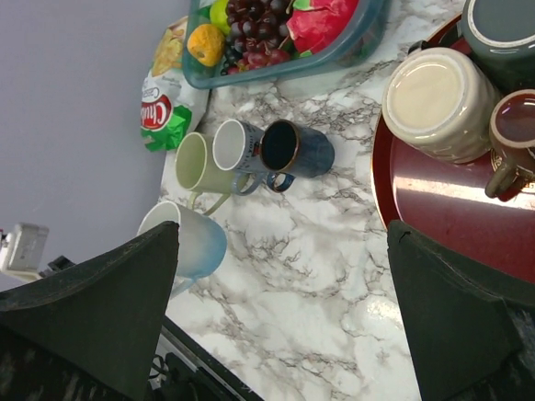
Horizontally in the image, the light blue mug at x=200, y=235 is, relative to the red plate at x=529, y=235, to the left.
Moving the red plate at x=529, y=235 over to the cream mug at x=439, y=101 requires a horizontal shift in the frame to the left.
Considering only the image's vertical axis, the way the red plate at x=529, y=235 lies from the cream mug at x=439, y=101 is down.
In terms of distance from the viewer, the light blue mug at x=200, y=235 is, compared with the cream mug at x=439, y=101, farther.
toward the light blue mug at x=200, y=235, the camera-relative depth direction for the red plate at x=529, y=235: farther
